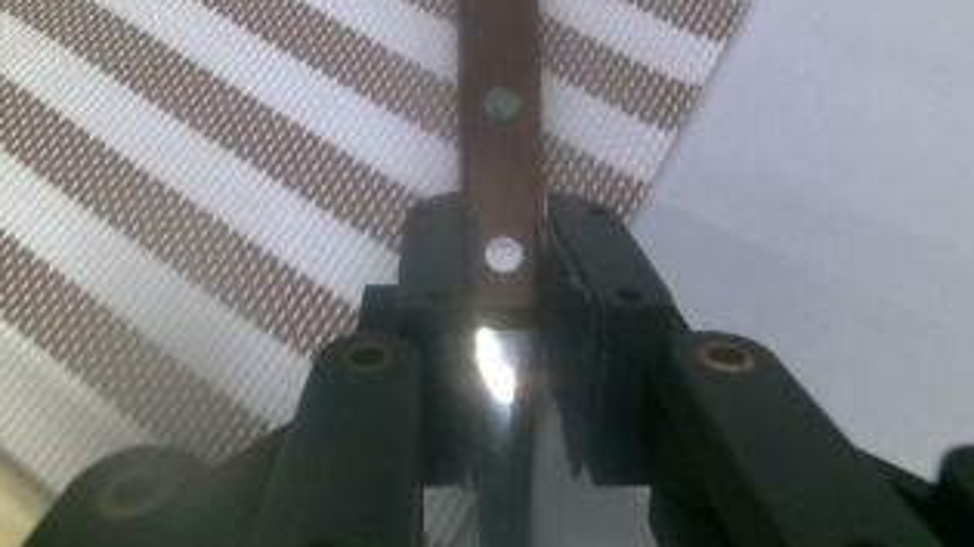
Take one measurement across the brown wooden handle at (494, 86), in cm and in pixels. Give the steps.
True size ≈ 1.1 cm
Edge pixels: (462, 87), (540, 85)
Size in pixels = √((540 − 462)² + (87 − 85)²) = 78 px
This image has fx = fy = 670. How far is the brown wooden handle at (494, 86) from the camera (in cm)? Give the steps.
Distance = focal length × true size / size in pixels = 670 × 1.1 / 78 = 9.4 cm
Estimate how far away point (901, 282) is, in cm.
11.0
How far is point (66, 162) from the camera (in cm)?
12.3
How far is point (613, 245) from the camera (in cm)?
8.2
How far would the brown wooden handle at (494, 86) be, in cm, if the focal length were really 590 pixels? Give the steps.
Distance = focal length × true size / size in pixels = 590 × 1.1 / 78 = 8.3 cm
